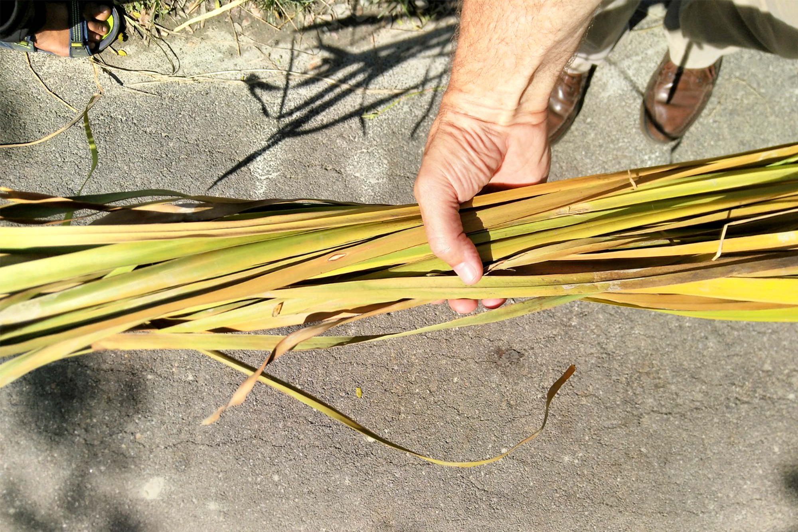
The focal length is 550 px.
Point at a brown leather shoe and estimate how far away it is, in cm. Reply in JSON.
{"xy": [675, 99], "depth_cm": 76.6}
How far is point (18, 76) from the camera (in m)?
0.753
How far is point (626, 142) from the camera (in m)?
0.795
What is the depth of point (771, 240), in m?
0.463
